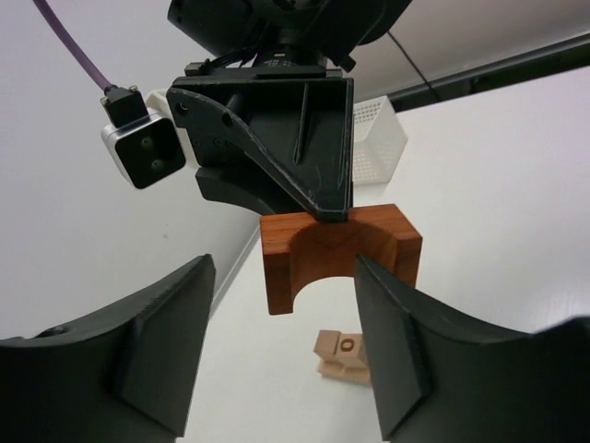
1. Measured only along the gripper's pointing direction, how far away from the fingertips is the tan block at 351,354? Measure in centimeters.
about 6.6 centimeters
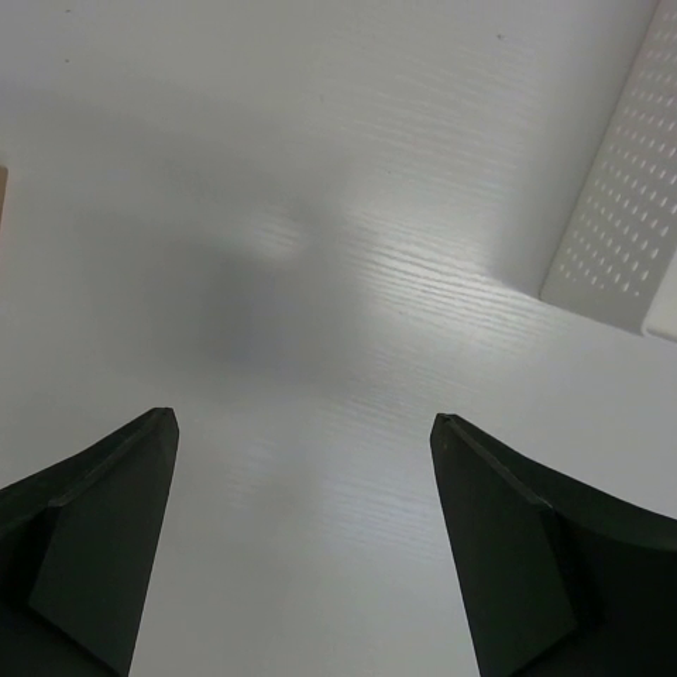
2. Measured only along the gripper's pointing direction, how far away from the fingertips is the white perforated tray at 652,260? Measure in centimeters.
about 8.4 centimeters
